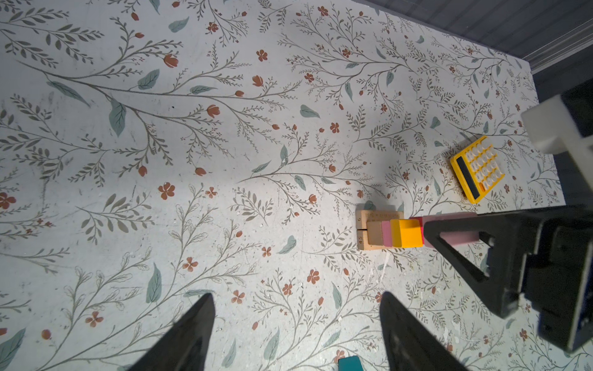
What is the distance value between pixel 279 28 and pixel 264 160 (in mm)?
197

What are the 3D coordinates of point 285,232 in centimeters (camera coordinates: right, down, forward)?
(-1.4, 5.6, 26.5)

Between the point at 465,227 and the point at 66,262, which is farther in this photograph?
the point at 66,262

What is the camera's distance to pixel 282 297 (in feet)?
0.820

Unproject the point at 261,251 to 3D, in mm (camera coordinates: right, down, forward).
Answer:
(-43, 74, 251)

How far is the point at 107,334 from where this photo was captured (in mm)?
194

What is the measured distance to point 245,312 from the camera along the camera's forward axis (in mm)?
235

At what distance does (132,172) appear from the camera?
0.223 m

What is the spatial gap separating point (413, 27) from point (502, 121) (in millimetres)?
284

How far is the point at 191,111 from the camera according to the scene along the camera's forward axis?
9.99 inches

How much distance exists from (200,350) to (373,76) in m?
0.405

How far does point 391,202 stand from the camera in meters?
0.327

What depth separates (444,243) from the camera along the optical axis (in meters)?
0.191

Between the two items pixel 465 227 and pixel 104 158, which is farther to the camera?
pixel 104 158

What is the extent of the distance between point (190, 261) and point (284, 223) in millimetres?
113

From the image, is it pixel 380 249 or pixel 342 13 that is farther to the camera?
pixel 342 13

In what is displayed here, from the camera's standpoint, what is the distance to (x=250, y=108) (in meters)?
0.279
